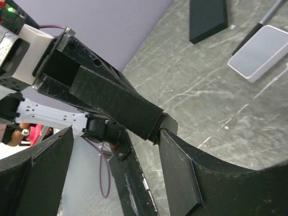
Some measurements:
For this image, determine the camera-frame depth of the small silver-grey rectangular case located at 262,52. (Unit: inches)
around 15.1 inches
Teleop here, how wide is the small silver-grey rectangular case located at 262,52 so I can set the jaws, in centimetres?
around 7.5 centimetres
